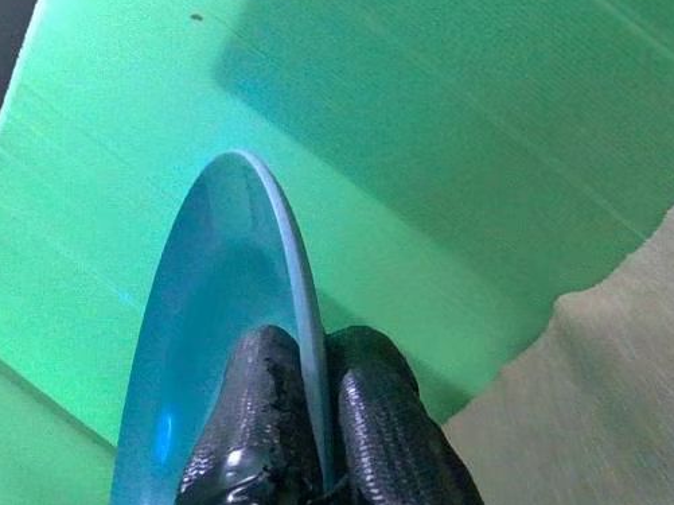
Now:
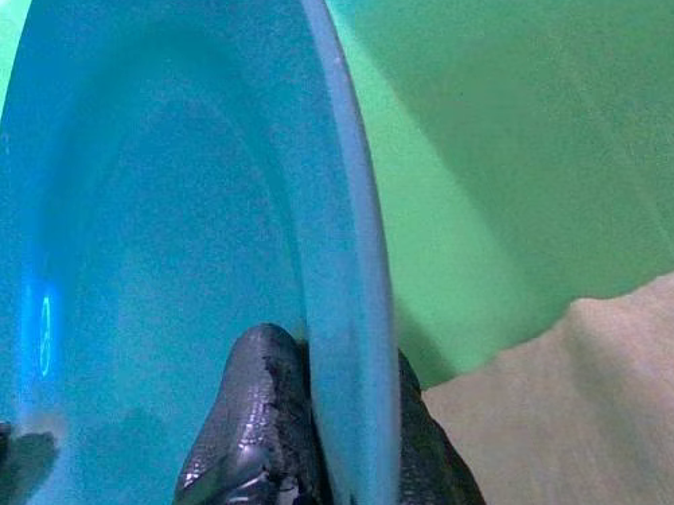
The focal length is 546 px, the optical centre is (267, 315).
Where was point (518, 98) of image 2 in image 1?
[436, 135]
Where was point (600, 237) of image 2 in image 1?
[557, 234]
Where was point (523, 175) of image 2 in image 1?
[465, 199]
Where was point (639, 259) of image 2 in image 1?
[602, 243]
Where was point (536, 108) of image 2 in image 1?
[454, 139]
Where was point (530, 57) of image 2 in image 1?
[433, 98]
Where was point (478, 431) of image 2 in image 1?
[499, 450]
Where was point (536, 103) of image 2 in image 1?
[452, 134]
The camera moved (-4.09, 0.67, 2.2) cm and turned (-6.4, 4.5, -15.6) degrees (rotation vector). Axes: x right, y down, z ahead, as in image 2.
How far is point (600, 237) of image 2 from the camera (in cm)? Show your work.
Match in image 1: (557, 234)
Lens distortion: small
Without the rotation = (557, 234) rotated by (6.4, -4.5, 15.6) degrees = (527, 250)
Parallax in x = 527 - 600 = -73 px
Pixels from centre = 527 - 267 = 260 px
Depth = (focal length · move right - pixels from centre · move ahead) / parallax = (546 · (-4.09) - 260 · 2.2) / (-73) = (-2233.14 - 572) / (-73) = -2805.14 / (-73) = 38.4 cm
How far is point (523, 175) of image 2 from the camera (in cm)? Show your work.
Match in image 1: (465, 199)
Lens distortion: small
Without the rotation = (465, 199) rotated by (6.4, -4.5, 15.6) degrees = (454, 191)
Parallax in x = 454 - 523 = -69 px
Pixels from centre = 454 - 267 = 187 px
Depth = (focal length · move right - pixels from centre · move ahead) / parallax = (546 · (-4.09) - 187 · 2.2) / (-69) = (-2233.14 - 411.4) / (-69) = -2644.54 / (-69) = 38.3 cm
